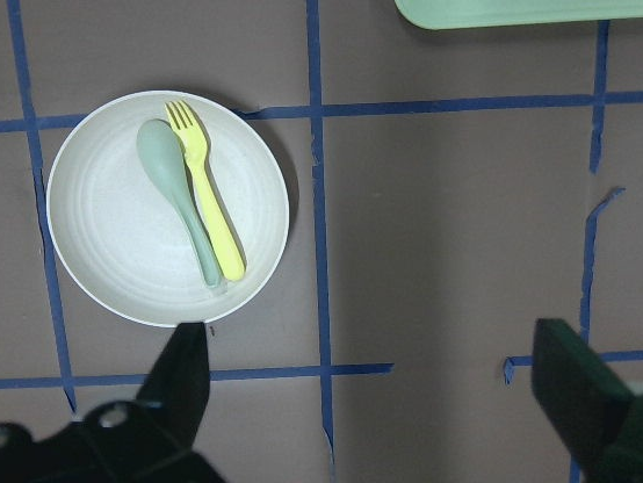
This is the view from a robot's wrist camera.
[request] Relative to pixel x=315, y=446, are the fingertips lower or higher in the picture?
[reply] higher
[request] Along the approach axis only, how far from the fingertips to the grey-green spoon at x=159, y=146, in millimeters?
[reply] approx. 287mm
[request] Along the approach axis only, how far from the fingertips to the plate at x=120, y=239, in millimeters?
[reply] approx. 298mm
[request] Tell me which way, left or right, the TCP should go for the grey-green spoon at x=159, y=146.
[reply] left
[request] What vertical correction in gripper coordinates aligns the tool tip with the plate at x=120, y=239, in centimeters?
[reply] down: 5.7cm
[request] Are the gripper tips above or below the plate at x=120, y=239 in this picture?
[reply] below
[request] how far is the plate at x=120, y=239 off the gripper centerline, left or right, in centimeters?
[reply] left: 19.9cm
